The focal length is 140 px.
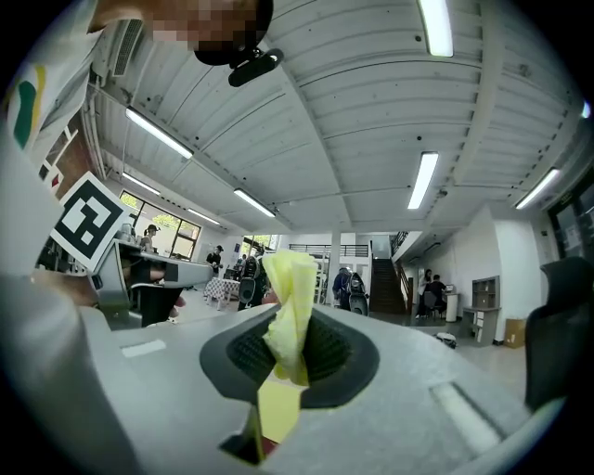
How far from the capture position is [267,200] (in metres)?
3.289

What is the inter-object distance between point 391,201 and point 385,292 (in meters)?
4.200

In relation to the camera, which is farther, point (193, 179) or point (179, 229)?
point (179, 229)

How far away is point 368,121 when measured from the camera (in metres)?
1.213

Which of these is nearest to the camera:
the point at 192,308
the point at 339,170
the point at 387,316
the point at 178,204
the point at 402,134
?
the point at 402,134

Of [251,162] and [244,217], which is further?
[244,217]

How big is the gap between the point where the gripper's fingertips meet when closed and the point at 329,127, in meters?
1.898

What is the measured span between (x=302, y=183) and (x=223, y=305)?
3.614 metres

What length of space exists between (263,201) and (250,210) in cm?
63.6

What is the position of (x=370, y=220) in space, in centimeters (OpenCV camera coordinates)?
(195.2, -35.8, 333.6)

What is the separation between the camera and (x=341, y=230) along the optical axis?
3709 millimetres

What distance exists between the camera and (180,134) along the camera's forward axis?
5.057 ft

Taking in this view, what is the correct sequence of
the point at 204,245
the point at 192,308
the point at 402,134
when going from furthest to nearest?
1. the point at 204,245
2. the point at 192,308
3. the point at 402,134

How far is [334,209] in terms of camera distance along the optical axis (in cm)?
313.5

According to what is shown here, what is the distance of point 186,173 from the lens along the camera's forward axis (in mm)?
2461

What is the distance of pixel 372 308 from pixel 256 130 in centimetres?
601.4

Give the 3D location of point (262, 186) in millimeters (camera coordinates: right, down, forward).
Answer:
(-678, -979, 2770)

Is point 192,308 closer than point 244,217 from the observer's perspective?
Yes

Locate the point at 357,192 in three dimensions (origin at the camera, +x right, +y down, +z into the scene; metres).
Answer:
(1.102, -0.733, 2.281)

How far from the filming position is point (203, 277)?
0.144 meters

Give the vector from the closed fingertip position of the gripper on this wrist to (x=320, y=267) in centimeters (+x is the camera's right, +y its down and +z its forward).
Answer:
(63.4, 76.6, 322.6)

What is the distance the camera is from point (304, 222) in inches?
160.85

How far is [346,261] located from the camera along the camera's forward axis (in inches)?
263.98

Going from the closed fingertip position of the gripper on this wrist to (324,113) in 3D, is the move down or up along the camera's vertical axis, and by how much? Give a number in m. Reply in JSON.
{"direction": "up", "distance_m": 1.385}

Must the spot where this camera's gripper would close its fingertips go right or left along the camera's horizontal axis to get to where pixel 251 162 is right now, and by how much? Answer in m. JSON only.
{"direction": "left", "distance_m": 0.731}

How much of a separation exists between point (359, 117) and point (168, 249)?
6.254 meters

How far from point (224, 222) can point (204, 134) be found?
330.0cm
